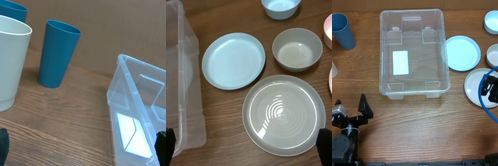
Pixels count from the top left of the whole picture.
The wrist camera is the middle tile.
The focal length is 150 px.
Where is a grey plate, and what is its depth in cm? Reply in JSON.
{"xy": [283, 115], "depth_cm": 35.7}
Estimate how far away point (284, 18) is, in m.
0.470
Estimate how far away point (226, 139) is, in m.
0.363
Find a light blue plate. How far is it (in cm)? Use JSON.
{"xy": [233, 60], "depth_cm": 44.9}
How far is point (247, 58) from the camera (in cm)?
44.2
